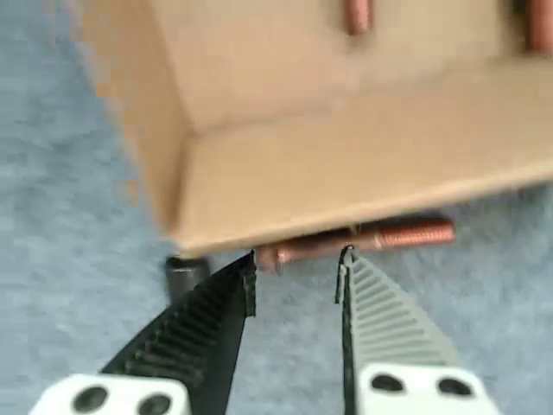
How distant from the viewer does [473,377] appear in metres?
0.076

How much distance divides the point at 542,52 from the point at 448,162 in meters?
0.058

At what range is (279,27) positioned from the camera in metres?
0.127

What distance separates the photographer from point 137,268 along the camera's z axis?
16.4 cm

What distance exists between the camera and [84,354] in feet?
0.592

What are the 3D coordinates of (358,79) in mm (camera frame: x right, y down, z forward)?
(28, -43, 132)

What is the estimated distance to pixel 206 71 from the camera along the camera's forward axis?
0.133m

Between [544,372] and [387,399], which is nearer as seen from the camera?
[387,399]

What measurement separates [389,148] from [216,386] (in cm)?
7.5

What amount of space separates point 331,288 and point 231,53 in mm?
98

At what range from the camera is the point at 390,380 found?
0.076 m

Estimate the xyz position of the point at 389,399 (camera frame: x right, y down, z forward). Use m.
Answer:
(0.021, 0.035, 0.071)

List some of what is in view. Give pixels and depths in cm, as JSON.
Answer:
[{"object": "copper-coloured threaded bolt", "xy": [363, 242], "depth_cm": 14.6}]

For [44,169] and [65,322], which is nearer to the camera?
[44,169]

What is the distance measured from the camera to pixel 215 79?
13.4 centimetres

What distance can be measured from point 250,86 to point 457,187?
0.250 ft

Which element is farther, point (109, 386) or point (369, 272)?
point (369, 272)

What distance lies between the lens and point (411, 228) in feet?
0.475
